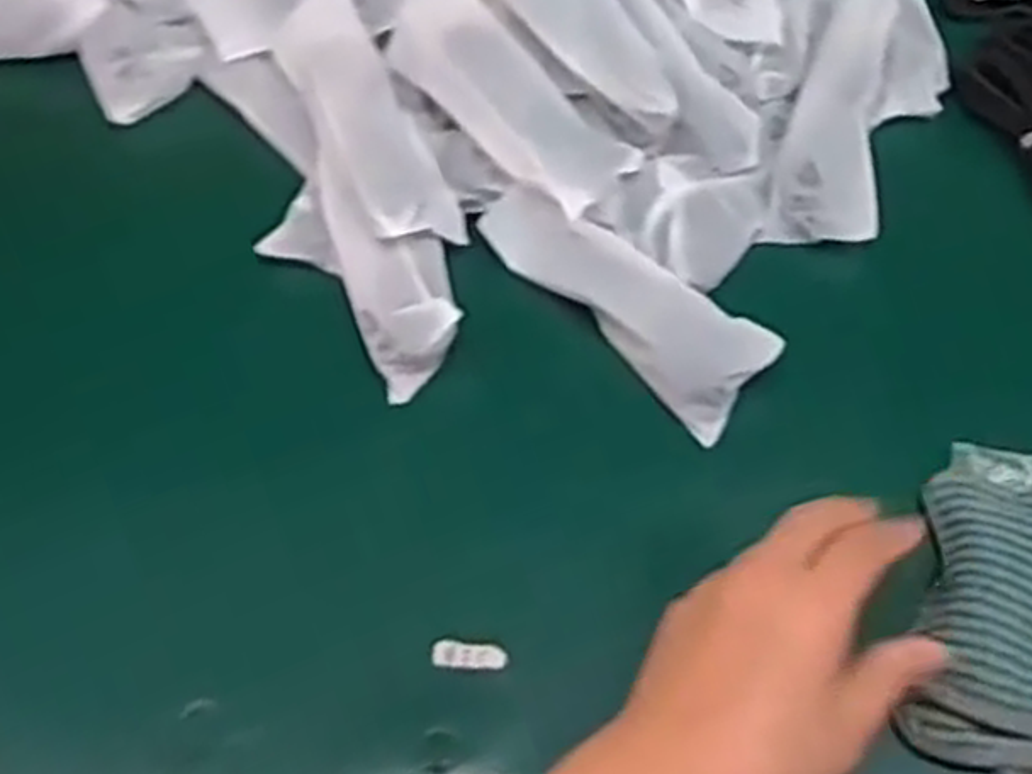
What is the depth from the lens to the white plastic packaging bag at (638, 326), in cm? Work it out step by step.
Edges: (487, 207), (739, 390)
Real size across the view: about 14.7 cm
Size in pixels = sqrt((739 - 487)^2 + (390 - 207)^2) = 311 px
Focal length: about 1240 px
Depth = focal length * real size / size in pixels = 1240 * 14.7 / 311 = 58.6 cm
